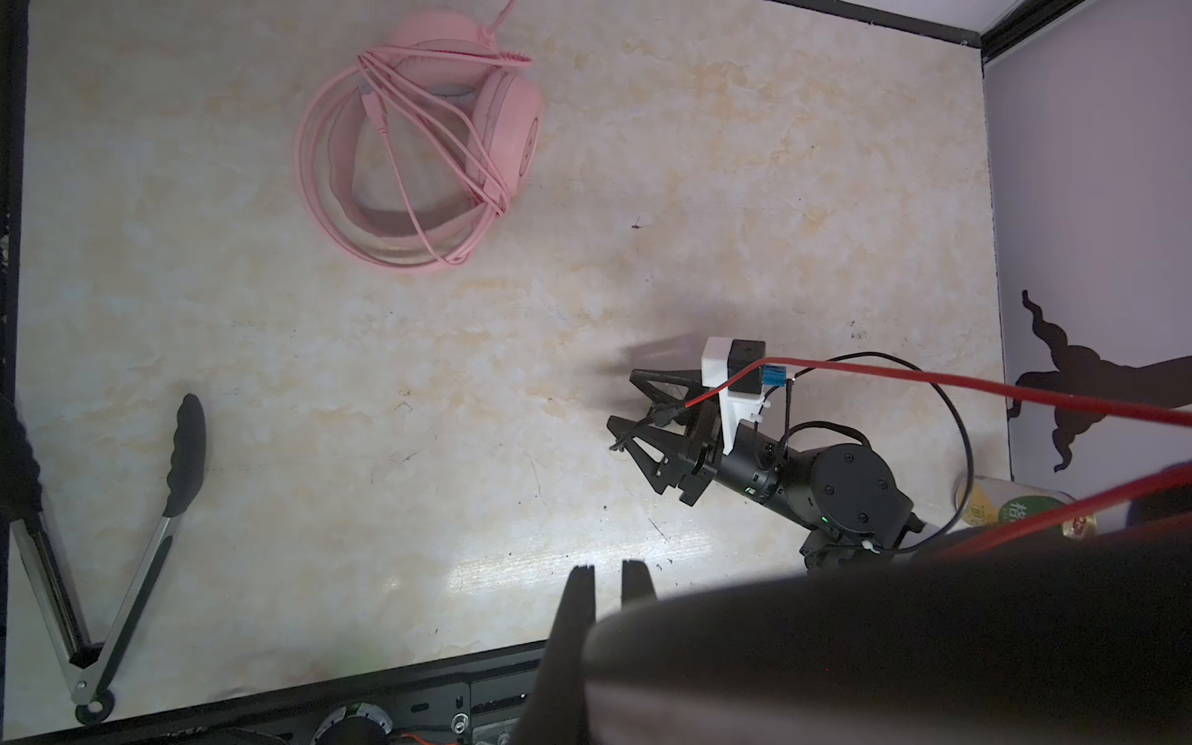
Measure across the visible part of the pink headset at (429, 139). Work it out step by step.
Real span ≈ 23.8 cm
Opposite edges: (294, 159), (540, 124)
Span in pixels = √((540 - 294)² + (159 - 124)²) = 248 px
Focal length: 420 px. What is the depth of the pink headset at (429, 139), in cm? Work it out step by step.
Depth = focal length · real span / span in pixels = 420 · 23.8 / 248 = 40.3 cm
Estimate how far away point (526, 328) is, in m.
0.441
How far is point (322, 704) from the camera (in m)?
0.372
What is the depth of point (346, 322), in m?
0.397
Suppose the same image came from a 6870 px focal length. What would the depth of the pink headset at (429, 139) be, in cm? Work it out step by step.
Depth = focal length · real span / span in pixels = 6870 · 23.8 / 248 = 659.3 cm
